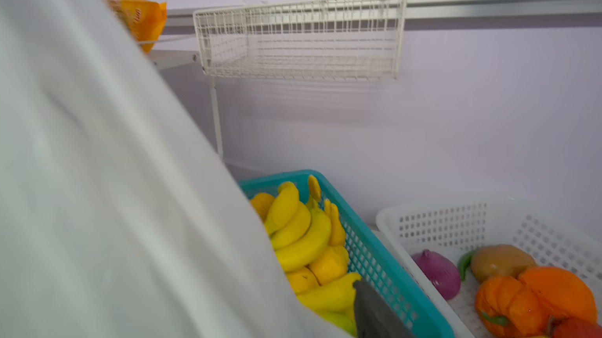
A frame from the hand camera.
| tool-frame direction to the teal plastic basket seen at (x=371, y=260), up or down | Down. |
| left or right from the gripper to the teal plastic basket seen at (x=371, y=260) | Right. |
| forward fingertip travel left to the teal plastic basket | 19.3 cm. |
